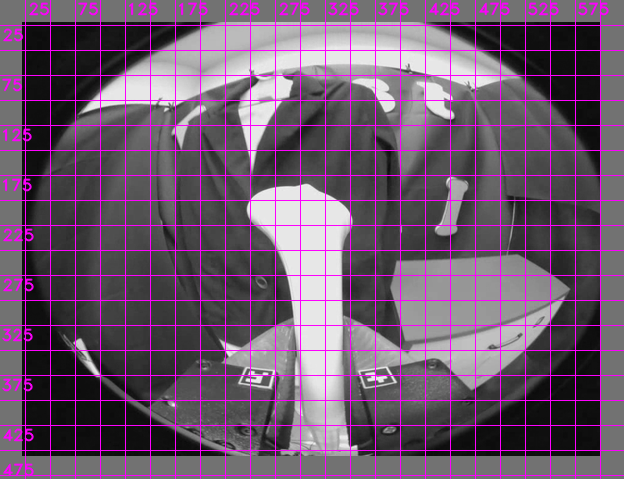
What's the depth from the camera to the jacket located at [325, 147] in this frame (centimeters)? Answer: about 26.9cm
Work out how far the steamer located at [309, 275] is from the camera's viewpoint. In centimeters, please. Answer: about 12.6cm
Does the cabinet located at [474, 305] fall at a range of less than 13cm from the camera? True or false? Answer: false
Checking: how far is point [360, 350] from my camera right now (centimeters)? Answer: about 8.9cm
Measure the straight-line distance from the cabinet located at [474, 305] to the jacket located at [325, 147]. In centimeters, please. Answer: about 41.1cm
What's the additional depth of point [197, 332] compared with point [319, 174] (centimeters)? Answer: about 68.0cm
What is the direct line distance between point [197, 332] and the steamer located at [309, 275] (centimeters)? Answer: about 130.7cm
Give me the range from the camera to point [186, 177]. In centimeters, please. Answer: about 29.9cm
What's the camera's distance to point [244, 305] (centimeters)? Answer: about 31.5cm
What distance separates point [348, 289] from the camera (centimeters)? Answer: about 30.0cm
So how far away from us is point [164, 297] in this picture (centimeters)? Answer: about 77.1cm
